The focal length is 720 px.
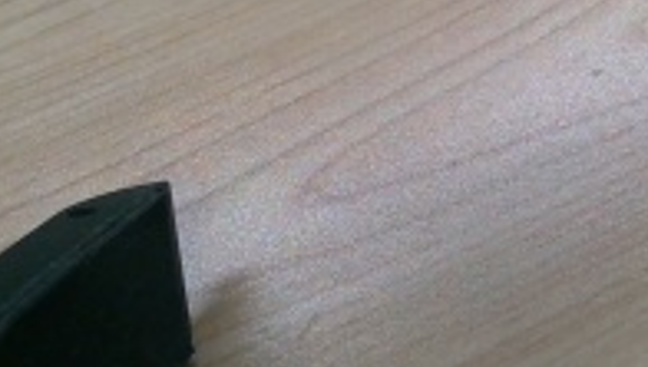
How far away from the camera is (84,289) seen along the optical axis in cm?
7.2

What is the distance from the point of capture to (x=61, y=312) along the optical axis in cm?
6.9

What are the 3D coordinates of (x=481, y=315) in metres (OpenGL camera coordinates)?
(0.021, -0.018, -0.096)

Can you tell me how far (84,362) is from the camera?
0.237 ft

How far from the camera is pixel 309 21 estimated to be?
122 millimetres

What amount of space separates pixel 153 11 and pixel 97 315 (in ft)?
0.227

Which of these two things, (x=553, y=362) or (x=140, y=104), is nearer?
(x=553, y=362)

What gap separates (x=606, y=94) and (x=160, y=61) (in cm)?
7.2

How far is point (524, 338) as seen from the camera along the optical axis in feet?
0.308

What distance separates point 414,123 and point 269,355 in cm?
4.0

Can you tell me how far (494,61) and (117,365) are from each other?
0.230 feet

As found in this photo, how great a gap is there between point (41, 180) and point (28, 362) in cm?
5.7

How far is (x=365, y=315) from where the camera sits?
9.9 cm

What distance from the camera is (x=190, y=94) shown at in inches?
4.71

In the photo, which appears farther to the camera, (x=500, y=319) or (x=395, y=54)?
(x=395, y=54)

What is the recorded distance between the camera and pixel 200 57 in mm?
123

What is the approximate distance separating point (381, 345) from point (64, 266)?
0.043m

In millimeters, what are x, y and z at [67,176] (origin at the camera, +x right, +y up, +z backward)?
(-38, 1, -117)

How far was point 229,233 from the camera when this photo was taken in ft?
0.355

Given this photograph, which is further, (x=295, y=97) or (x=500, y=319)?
(x=295, y=97)

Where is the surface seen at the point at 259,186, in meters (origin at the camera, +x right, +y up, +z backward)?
(-0.009, 0.000, -0.111)
